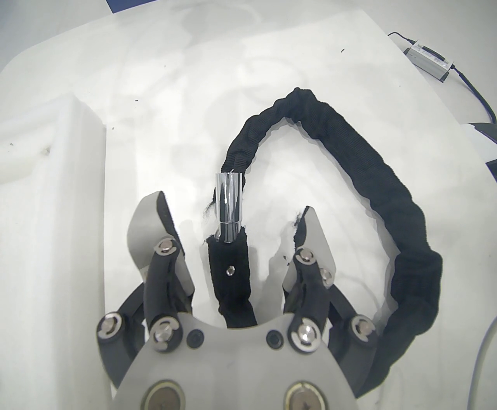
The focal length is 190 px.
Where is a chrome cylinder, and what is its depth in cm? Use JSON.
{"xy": [230, 208], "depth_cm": 13.1}
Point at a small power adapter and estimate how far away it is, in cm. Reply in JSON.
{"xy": [426, 58], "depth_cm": 92.7}
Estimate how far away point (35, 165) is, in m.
0.16
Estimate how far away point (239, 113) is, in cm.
19.9
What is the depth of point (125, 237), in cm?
16.7
